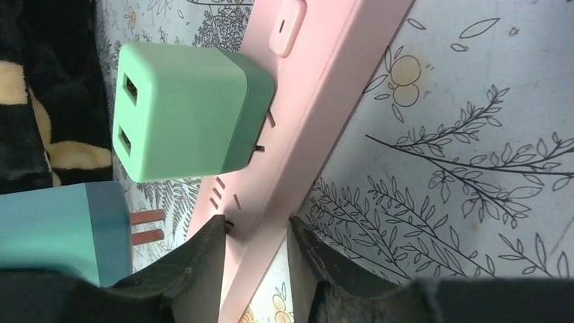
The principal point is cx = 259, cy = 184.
> Report the 3D vector pointing from the gripper's fingertips to the green adapter. Axes: x right, y up, z forward. Units: metres.
[-0.017, 0.044, -0.056]
> hey, could you tell me where the pink power strip is compared to the gripper's fingertips? i'd like x, y, z in metres, with the camera's axes being x right, y up, z forward.
[0.018, 0.061, -0.053]
